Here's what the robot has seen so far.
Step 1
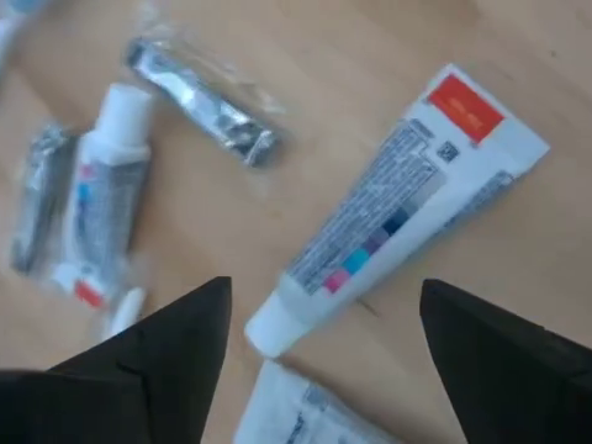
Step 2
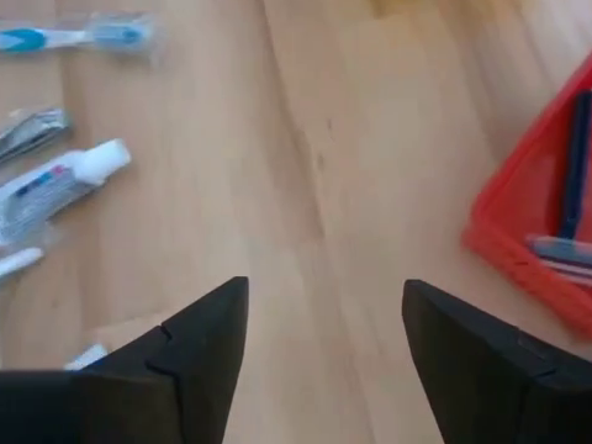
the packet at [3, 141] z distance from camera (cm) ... 23.6
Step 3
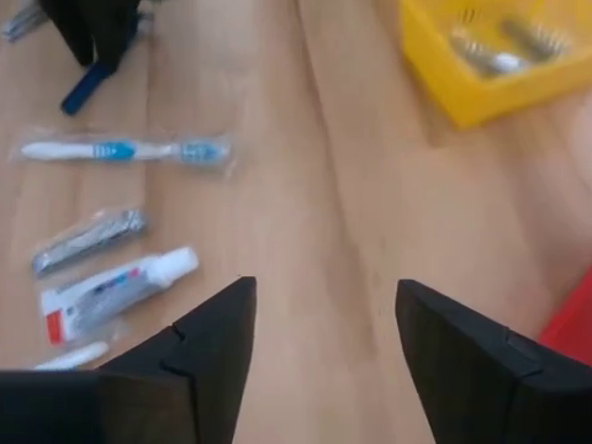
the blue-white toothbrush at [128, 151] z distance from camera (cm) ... 29.2
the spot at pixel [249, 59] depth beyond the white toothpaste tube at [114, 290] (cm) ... 10.0
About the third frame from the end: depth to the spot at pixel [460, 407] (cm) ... 8.6
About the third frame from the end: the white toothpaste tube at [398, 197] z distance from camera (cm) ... 11.6
